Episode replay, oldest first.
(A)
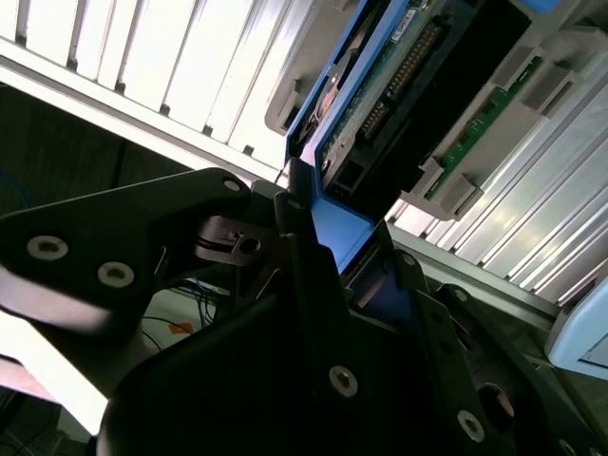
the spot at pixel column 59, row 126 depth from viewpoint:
118 centimetres
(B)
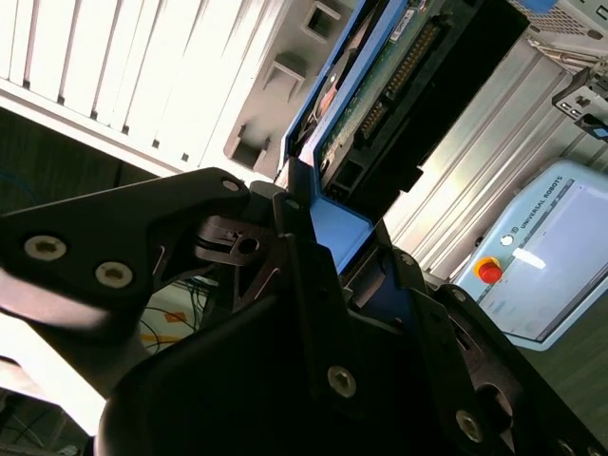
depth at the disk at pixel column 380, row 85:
12 centimetres
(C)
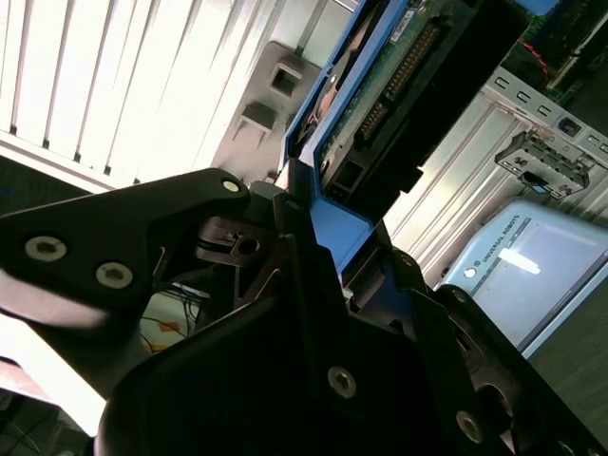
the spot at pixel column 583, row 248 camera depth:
53 centimetres
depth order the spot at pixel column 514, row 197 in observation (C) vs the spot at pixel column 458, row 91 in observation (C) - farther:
the spot at pixel column 514, row 197 in observation (C)
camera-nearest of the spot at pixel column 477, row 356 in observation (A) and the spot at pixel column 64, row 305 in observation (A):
the spot at pixel column 64, row 305 in observation (A)
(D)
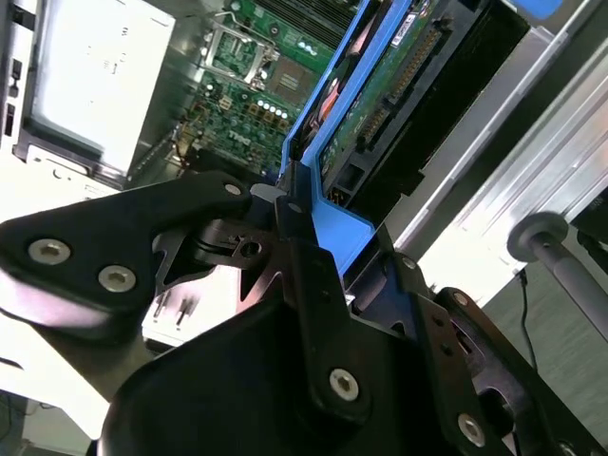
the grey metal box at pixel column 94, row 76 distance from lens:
27 centimetres
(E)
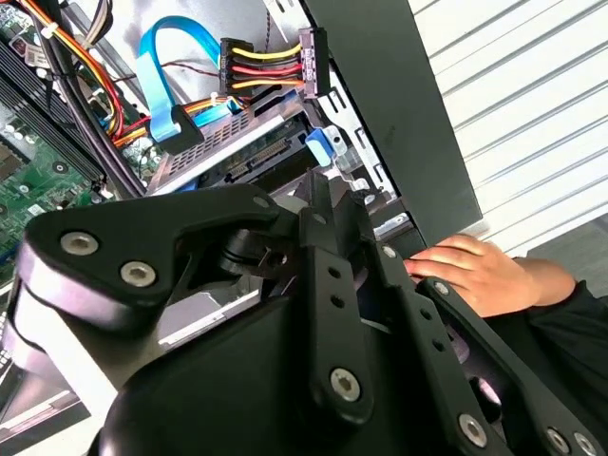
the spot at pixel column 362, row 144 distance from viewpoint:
18 centimetres
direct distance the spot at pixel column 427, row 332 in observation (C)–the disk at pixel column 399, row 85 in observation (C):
8 centimetres
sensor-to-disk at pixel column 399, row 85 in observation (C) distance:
12 centimetres
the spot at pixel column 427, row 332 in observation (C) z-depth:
9 centimetres
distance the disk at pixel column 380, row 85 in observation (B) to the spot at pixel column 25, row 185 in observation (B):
170 centimetres
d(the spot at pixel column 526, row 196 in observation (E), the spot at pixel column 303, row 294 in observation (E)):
43 centimetres
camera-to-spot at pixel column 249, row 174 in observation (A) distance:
36 centimetres
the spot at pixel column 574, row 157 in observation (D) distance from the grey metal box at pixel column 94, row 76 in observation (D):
53 centimetres
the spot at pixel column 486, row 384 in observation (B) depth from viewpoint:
10 centimetres
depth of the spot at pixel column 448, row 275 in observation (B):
59 centimetres
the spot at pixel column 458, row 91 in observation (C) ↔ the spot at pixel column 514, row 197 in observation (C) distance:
46 centimetres
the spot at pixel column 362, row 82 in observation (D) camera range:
14 centimetres
